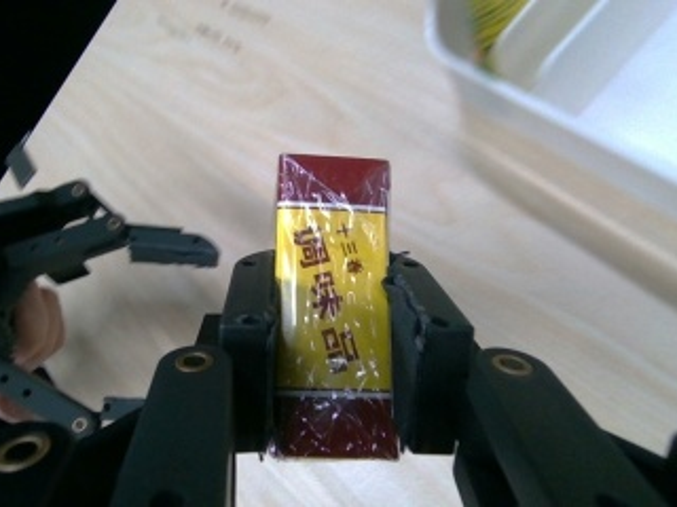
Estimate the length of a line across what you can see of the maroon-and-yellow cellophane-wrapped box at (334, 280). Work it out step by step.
Physical size ~ 6.4 cm
Opposite edges: (334, 157), (334, 457)
Size in pixels = 457 - 157 = 300 px
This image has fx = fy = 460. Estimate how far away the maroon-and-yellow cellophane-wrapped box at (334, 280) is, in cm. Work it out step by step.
Distance from the camera = focal length * physical size / size in pixels = 460 * 6.4 / 300 = 9.8 cm
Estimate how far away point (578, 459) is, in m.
0.05
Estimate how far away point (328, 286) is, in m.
0.10
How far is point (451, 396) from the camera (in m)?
0.08
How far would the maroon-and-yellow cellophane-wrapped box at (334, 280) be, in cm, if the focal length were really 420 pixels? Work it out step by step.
Distance from the camera = focal length * physical size / size in pixels = 420 * 6.4 / 300 = 9.0 cm
